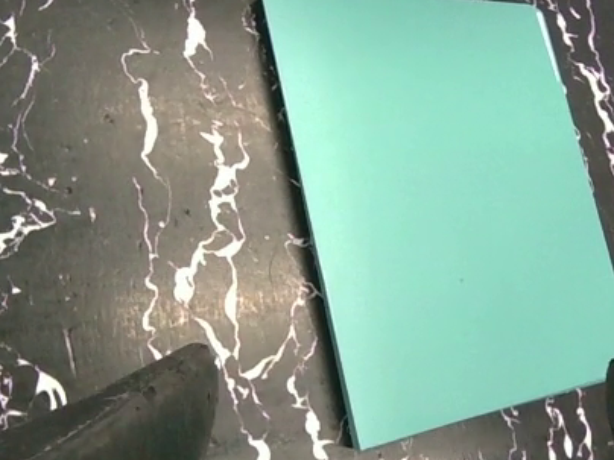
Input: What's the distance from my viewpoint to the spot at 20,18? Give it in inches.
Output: 16.5in.
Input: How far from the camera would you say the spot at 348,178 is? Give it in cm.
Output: 43.9cm.
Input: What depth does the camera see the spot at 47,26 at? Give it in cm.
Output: 42.2cm.
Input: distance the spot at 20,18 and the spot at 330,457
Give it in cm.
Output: 31.3cm.
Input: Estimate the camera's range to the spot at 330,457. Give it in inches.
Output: 15.2in.
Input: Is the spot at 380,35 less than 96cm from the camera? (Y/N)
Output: Y.
